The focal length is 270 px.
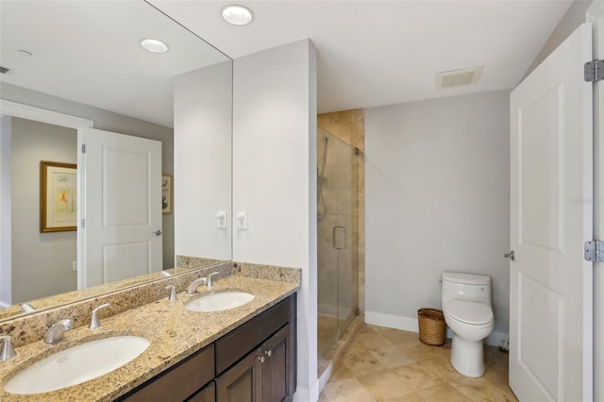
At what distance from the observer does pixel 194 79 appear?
6.23ft

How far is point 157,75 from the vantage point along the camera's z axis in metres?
1.79

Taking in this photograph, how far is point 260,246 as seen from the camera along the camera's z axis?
188 centimetres

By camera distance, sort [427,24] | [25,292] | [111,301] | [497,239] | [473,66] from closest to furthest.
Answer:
[25,292], [111,301], [427,24], [473,66], [497,239]

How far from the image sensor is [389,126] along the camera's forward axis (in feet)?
9.71

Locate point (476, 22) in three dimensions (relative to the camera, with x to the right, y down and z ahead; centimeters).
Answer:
(103, -106, 159)

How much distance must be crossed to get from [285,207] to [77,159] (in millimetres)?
1084

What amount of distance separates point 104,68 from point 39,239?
0.92 metres

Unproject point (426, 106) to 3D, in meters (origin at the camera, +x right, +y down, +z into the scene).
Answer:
(1.29, -0.99, 2.82)

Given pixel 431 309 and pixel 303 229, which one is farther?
pixel 431 309

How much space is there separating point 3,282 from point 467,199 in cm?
325

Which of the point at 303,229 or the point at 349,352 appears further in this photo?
the point at 349,352

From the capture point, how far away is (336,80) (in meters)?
2.34

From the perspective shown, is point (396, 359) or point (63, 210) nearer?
point (63, 210)

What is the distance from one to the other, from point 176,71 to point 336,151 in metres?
1.48

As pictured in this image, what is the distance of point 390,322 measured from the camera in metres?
2.95

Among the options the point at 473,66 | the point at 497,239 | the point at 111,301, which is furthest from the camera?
the point at 497,239

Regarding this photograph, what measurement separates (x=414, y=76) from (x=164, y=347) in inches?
98.9

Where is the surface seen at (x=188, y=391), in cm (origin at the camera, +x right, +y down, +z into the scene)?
(-42, 70, 99)

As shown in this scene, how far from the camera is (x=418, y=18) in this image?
1.54 m

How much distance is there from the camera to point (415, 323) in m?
2.84

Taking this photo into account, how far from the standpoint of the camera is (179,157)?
1.75 meters

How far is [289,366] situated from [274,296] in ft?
1.60
